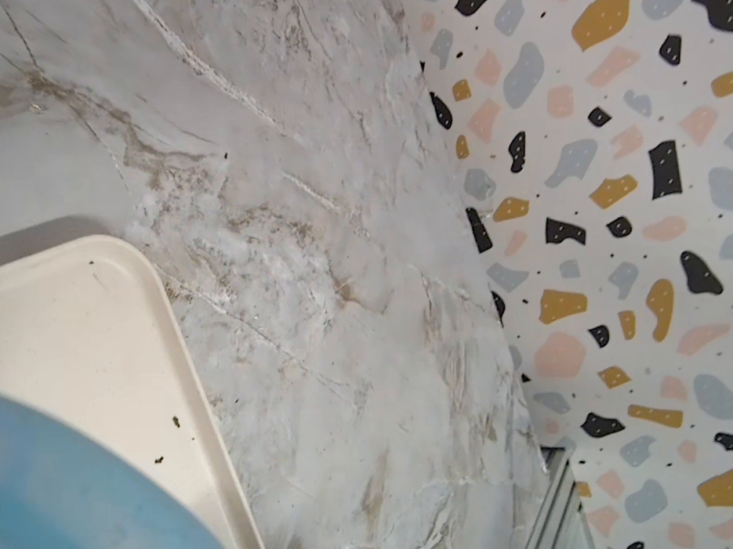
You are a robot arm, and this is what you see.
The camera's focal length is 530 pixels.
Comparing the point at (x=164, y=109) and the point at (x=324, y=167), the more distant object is the point at (x=324, y=167).
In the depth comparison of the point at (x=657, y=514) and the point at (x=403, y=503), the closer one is the point at (x=403, y=503).
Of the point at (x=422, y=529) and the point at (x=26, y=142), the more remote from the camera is the point at (x=422, y=529).
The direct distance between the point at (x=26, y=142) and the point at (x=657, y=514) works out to 799 millimetres.
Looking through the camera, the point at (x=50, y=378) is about 210 millimetres away.
